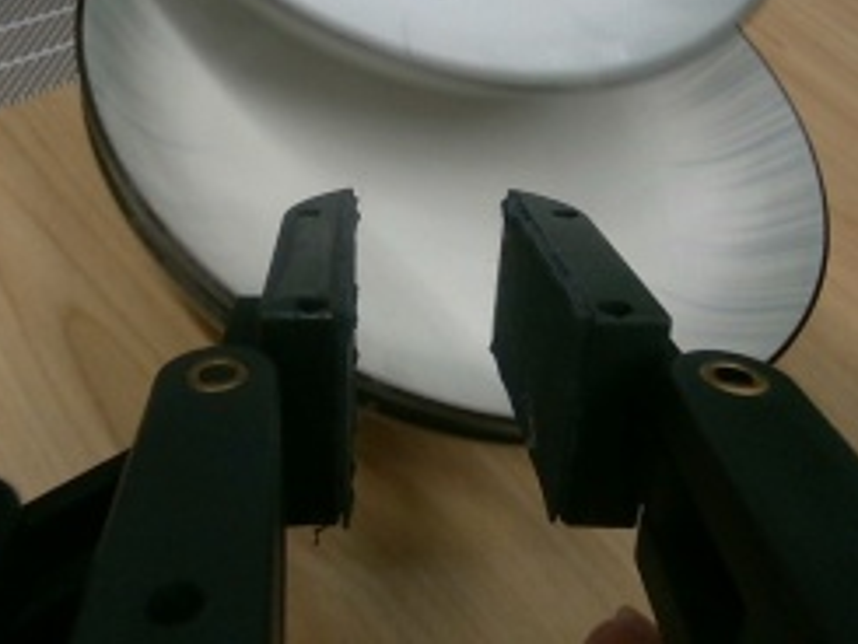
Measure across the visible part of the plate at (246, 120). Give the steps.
True span ≈ 15.6 cm
Edge pixels: (92, 113), (820, 274)
Span in pixels = √((820 − 92)² + (274 − 113)²) = 746 px
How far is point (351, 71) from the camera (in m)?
0.210
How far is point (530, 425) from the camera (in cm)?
9.0
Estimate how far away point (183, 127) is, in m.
0.175
